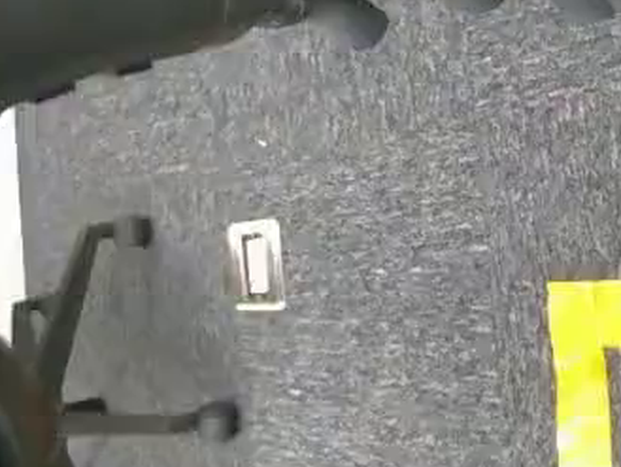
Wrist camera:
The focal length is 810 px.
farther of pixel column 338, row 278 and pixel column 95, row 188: pixel column 95, row 188
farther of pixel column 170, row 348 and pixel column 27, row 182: pixel column 27, row 182
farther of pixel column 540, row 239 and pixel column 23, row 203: pixel column 23, row 203
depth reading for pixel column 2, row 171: 184 cm
